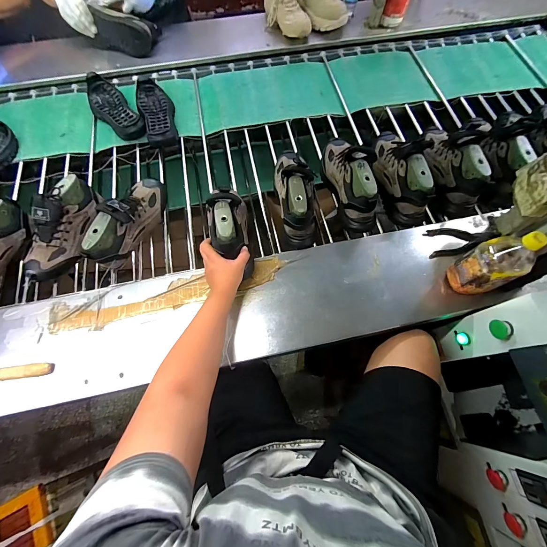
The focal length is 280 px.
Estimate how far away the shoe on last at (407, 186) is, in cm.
76.5
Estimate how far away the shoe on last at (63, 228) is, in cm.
67.8
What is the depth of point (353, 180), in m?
0.707
